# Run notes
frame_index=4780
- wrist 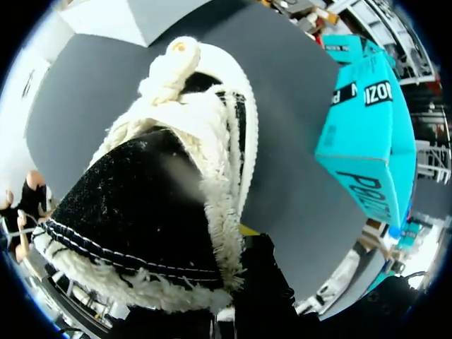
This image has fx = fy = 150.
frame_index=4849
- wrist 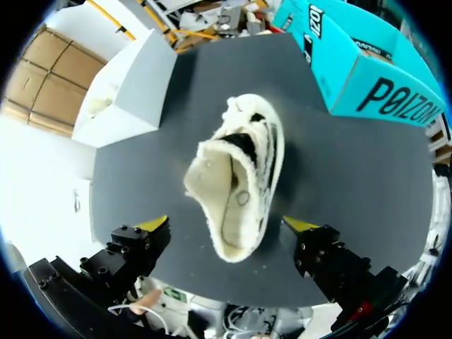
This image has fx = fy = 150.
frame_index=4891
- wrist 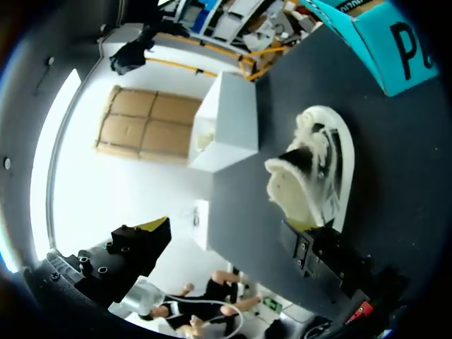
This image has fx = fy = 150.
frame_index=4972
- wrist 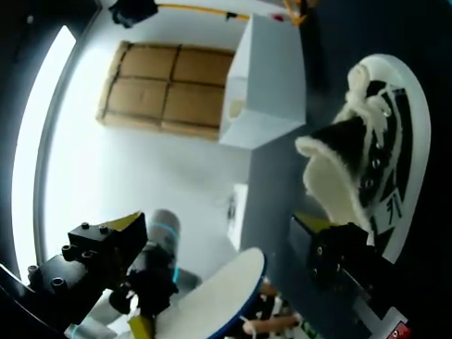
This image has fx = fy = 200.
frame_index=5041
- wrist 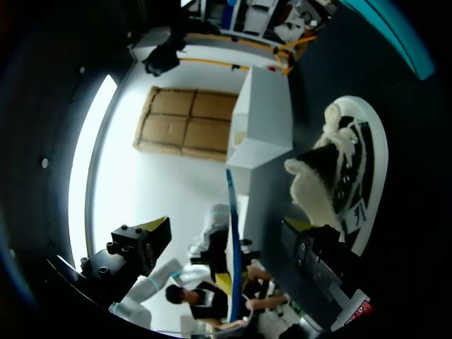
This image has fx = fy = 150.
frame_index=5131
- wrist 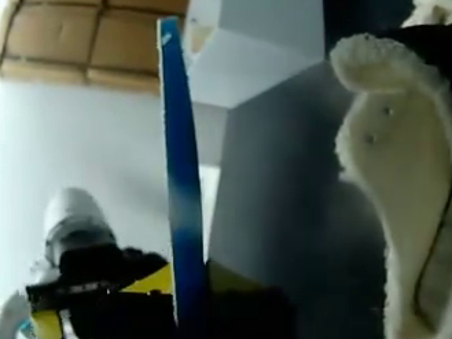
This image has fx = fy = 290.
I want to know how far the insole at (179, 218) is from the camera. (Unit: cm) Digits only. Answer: 8.1
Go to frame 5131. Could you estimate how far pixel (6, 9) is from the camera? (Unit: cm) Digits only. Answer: 108.2
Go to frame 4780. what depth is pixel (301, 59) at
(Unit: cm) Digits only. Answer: 23.0
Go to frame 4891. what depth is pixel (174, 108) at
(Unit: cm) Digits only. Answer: 146.1
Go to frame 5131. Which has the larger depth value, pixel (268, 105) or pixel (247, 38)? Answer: pixel (268, 105)
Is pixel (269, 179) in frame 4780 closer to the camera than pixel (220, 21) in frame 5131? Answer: Yes.
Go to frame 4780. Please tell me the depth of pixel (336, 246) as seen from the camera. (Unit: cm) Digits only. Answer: 31.1
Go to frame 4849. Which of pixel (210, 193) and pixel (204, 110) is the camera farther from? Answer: pixel (204, 110)
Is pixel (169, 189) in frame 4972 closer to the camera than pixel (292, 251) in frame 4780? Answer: No.
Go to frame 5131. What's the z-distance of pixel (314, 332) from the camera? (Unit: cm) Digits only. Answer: 27.7
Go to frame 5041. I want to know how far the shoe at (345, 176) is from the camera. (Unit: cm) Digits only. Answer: 12.0
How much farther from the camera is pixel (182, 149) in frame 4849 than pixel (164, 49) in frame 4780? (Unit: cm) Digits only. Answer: 11.4
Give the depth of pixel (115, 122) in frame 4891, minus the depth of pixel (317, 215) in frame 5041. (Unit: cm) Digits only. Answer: 101.4
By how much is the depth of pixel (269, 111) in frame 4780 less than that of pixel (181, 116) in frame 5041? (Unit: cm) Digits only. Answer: 127.4
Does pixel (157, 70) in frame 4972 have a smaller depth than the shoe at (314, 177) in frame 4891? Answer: No.
